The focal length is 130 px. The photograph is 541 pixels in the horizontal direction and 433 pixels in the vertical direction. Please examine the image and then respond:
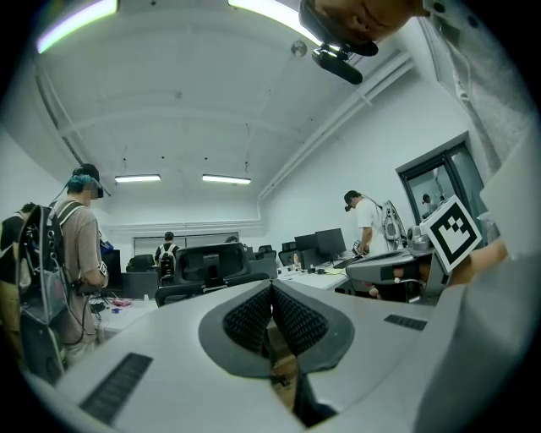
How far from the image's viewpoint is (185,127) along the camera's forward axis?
1908 mm

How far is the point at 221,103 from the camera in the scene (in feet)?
5.50

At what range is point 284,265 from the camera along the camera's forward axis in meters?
2.21

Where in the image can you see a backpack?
(47, 262)

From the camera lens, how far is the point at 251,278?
0.53 meters

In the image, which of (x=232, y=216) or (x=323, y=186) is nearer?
(x=323, y=186)

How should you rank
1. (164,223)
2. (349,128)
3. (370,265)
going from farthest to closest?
(164,223) → (349,128) → (370,265)

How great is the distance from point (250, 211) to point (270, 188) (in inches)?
43.42

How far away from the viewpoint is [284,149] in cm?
301.4

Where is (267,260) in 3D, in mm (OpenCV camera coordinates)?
(-30, 460, 1351)

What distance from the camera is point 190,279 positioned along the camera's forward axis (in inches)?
17.88

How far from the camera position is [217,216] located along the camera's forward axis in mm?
3876

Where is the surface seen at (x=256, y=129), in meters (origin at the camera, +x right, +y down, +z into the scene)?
(-0.287, -1.845, 2.355)

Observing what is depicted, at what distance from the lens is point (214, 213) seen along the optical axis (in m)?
3.85

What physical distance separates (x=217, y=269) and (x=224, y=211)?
12.536ft

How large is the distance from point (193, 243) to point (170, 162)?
8.151ft

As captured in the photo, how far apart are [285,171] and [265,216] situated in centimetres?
197.0

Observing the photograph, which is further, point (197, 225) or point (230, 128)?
point (197, 225)
